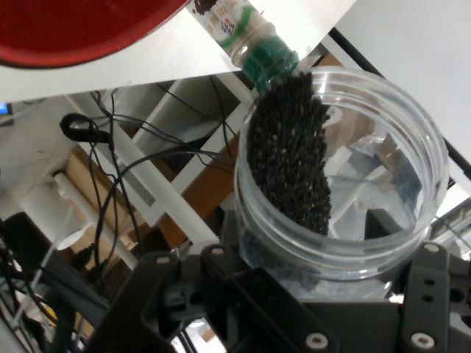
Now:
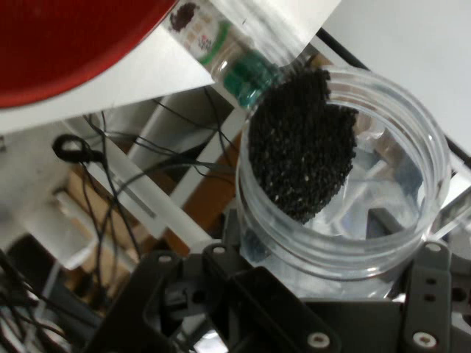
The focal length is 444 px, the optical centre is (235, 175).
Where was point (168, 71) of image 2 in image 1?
[184, 55]
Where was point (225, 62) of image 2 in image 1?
[245, 47]
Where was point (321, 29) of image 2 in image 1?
[334, 28]
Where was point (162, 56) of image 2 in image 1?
[181, 38]
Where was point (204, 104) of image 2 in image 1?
[211, 97]
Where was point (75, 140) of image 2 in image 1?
[83, 119]
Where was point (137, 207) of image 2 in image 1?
[136, 193]
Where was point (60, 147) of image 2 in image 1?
[68, 124]
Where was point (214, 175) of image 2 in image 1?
[216, 165]
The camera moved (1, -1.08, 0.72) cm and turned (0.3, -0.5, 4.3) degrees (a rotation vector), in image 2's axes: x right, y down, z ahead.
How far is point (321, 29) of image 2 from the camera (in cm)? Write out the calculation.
Same point in image 1: (334, 28)
Lens distortion: small
Corrected for the turn = (334, 28) rotated by (-0.3, 0.5, -4.3) degrees = (327, 23)
Shift in x = 327 - 321 = 6 px, too small to triangulate
Depth ≈ 83.7 cm
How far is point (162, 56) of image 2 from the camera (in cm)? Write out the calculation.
Same point in image 1: (181, 38)
Lens distortion: small
Corrected for the turn = (181, 38) rotated by (-0.3, 0.5, -4.3) degrees = (175, 45)
Shift in x = 175 - 162 = 13 px
Pixels from centre = 175 - 235 = -60 px
Depth = (focal length × move right - pixels from centre × move ahead) / shift = (444 × 1 - (-60) × 0.72) / 13 = (444 - (-43.2)) / 13 = 487.2 / 13 = 37.5 cm
